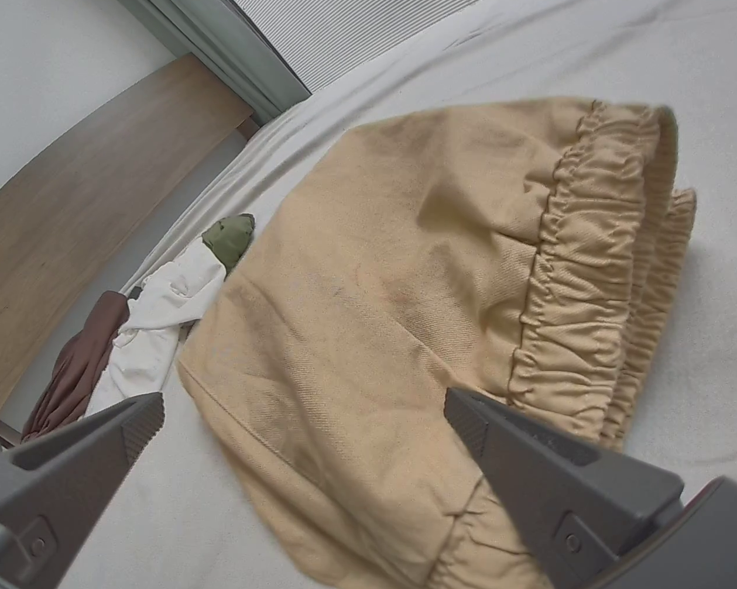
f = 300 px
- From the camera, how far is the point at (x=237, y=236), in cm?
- 33.2 cm
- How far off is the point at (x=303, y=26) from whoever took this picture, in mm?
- 839 mm
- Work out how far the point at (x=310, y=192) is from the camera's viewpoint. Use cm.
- 21.3 cm
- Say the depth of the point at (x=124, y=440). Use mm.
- 62 mm
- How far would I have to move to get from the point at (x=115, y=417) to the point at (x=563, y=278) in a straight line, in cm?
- 15.2 cm
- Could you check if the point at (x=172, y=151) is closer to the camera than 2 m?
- yes
